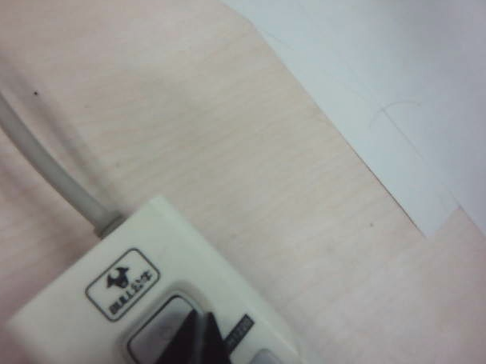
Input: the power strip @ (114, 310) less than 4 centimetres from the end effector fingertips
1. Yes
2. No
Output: 1
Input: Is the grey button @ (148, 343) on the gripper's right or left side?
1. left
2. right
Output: 1
